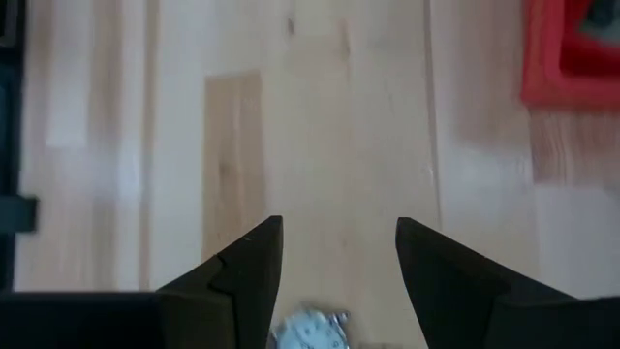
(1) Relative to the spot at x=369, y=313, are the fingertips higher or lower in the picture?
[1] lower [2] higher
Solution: 2
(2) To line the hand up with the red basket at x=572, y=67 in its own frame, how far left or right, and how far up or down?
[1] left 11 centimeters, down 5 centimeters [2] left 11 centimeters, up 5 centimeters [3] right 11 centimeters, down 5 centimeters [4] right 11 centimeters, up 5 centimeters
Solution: 4
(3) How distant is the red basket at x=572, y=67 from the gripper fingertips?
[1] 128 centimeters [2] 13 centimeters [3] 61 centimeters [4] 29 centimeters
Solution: 2
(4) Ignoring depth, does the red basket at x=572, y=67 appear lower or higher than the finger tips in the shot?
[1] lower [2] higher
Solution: 2
